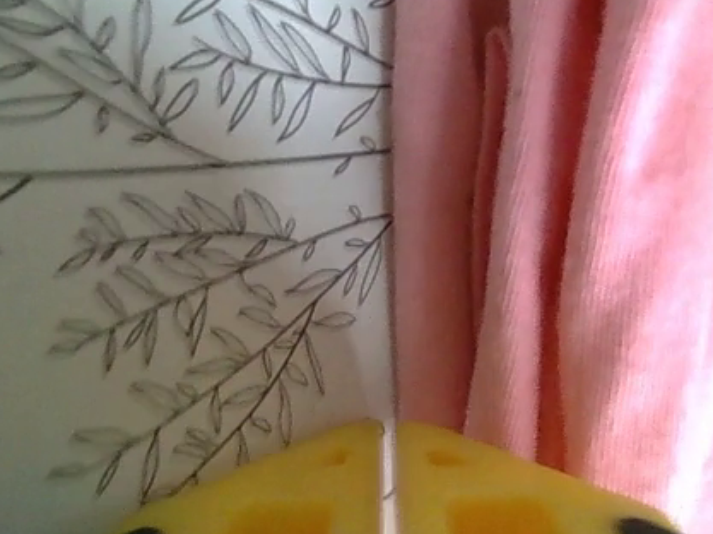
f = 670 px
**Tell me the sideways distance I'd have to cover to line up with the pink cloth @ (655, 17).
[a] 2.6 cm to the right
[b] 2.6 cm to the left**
a

